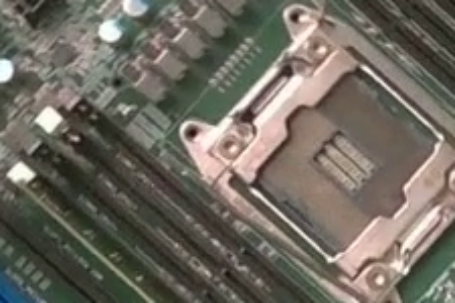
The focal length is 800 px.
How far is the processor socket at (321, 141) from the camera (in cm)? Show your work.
Actual size ≈ 8.5 cm
Edge pixels: (256, 85), (436, 241)
Size in pixels = √((436 − 256)² + (241 − 85)²) = 238 px
Distance = focal length × actual size ÷ size in pixels = 800 × 8.5 ÷ 238 = 28.6 cm
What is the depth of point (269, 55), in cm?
28.9
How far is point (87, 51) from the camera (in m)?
0.290
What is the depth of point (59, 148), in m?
0.284
